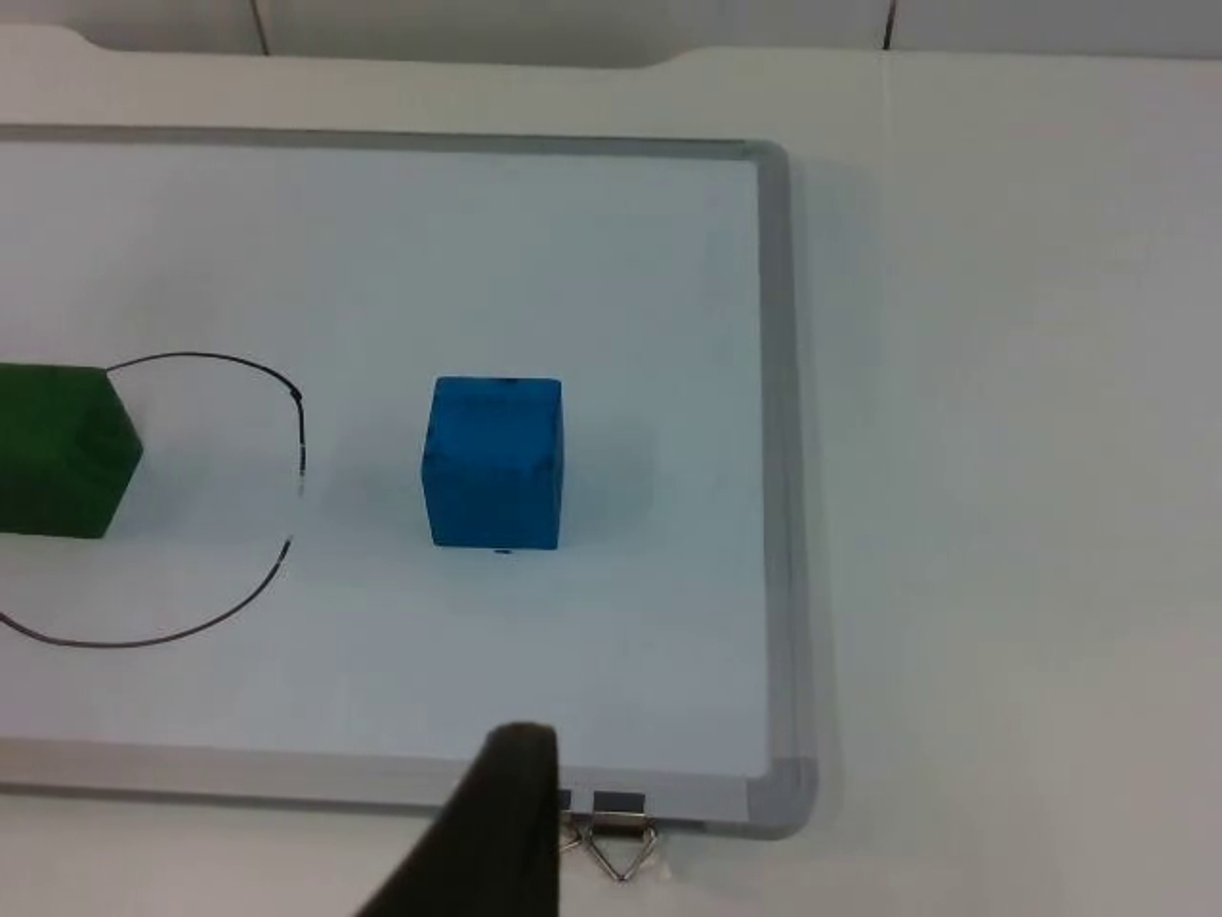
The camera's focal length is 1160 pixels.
Query: Is the blue cube located at (493, 461) small enough across to fit a 9.8 cm opening? Write 1 for yes and 0 for no.
Result: 1
